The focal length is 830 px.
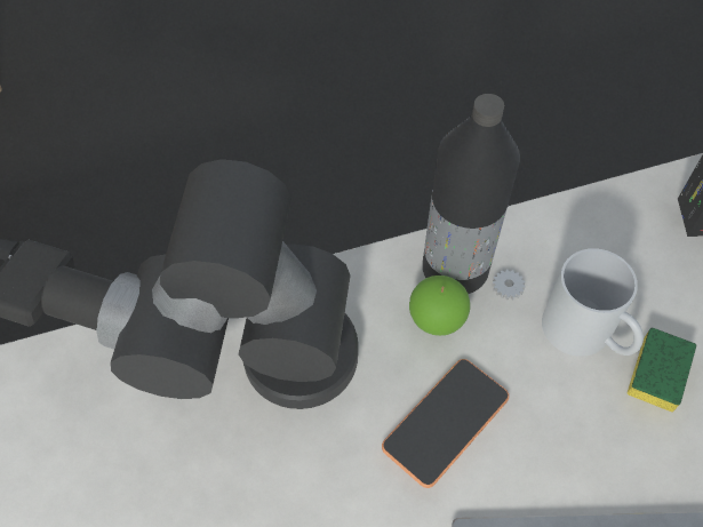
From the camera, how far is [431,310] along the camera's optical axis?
100.1 centimetres

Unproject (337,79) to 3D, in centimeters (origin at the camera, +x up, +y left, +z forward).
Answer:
(49.4, 3.7, 223.8)

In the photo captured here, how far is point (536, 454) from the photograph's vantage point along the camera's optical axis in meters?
0.973

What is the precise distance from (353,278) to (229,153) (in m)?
1.099

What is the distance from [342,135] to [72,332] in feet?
3.961

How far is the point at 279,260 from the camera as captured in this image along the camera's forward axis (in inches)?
32.85

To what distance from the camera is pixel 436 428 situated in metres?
0.980

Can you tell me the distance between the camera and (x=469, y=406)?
0.994m

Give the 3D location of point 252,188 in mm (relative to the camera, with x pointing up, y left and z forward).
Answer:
(73, 96, 800)

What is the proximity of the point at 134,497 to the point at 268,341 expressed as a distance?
0.255 meters

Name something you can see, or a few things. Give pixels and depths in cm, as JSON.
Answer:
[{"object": "sponge", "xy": [662, 369], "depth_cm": 99.9}, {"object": "bottle", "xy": [470, 196], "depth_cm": 89.9}, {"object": "mug", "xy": [597, 290], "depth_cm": 105.0}]

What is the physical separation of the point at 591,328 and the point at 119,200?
1.372 meters

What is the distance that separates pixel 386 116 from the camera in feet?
7.119

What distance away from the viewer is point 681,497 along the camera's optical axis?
0.948 metres

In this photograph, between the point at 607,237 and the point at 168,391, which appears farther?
the point at 607,237

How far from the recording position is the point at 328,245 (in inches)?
77.22

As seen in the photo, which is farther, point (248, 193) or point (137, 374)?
point (137, 374)
